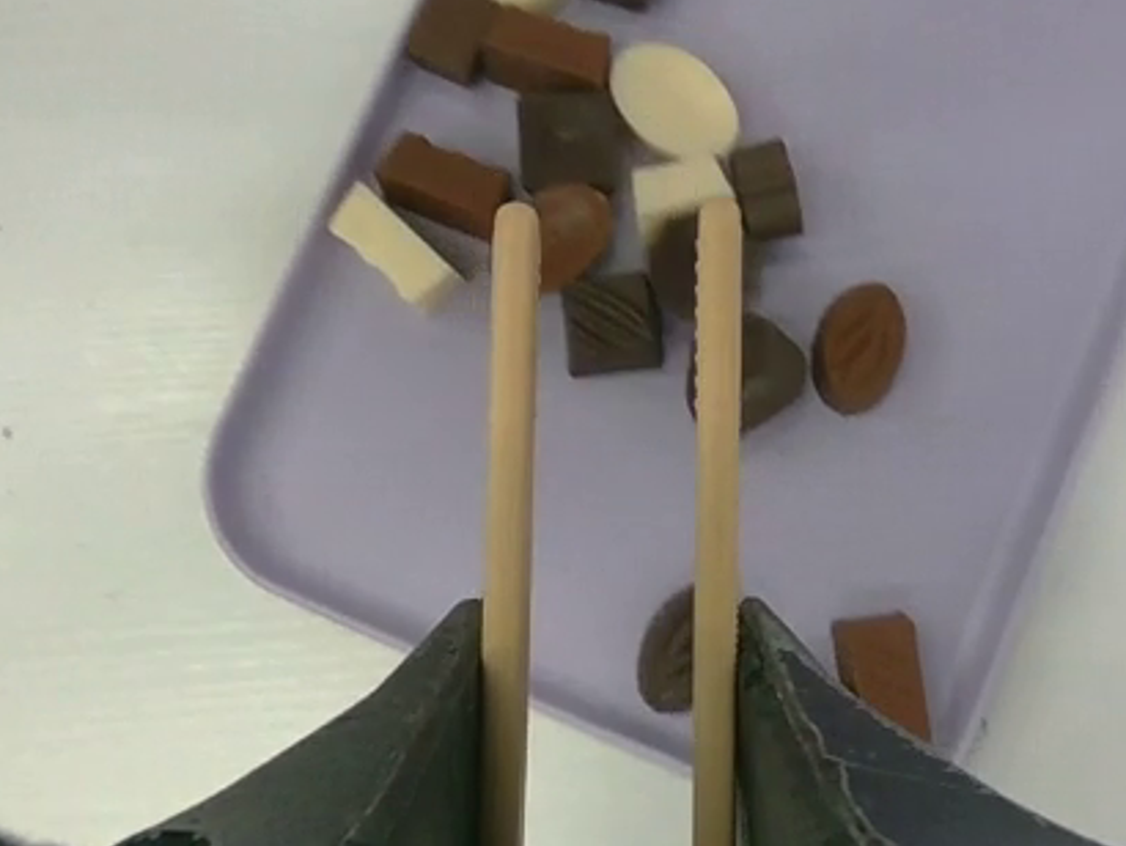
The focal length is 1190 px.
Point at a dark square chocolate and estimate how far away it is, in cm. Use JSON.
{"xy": [567, 124], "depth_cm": 32.2}
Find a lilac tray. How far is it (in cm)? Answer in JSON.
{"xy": [973, 37], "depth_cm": 34.1}
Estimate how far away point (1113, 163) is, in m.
0.34
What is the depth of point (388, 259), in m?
0.32
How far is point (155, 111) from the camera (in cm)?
34.7
